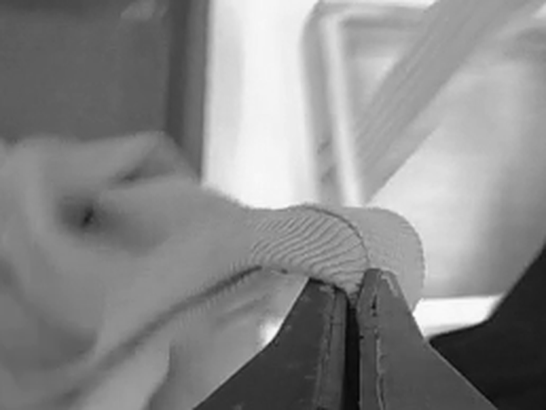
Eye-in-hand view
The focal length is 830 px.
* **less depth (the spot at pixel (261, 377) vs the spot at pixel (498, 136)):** the spot at pixel (261, 377)
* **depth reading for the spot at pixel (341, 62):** 56.5 cm
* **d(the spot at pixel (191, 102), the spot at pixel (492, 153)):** 24.8 cm
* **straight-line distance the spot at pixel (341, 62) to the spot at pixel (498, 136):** 14.8 cm
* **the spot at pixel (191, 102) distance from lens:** 50.1 cm
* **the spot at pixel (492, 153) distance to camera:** 62.1 cm
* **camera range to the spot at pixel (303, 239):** 15.3 cm
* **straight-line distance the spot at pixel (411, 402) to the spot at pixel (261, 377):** 1.8 cm
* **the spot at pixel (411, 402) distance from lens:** 8.6 cm
